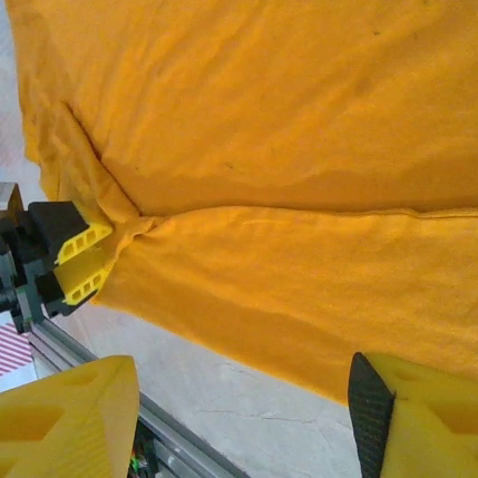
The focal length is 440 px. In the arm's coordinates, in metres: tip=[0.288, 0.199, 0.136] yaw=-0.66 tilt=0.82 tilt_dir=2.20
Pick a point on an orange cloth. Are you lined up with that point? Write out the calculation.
Orange cloth: pixel (247, 101)
Where the gripper would land if lowered vertically: (464, 243)
Offset right in the image ≈ -0.120 m
Offset up in the image ≈ 0.055 m
Image right, in the arm's axes = (cos(yaw), sin(yaw)) = (cos(-0.66), sin(-0.66)) = (0.790, -0.613)
Image up, in the arm's axes = (-sin(yaw), cos(yaw)) = (0.613, 0.790)
Move = offset right × image right + offset up × image up = -0.120 × (0.790, -0.613) + 0.055 × (0.613, 0.790) = (-0.061, 0.117) m
Goal = tip + move = (0.288, 0.199) + (-0.061, 0.117) = (0.227, 0.316) m
Distance to move = √((-0.061)² + 0.117²) = 0.132 m
Lined up (within 0.02 m)? 0.132 ≥ 0.02, so no
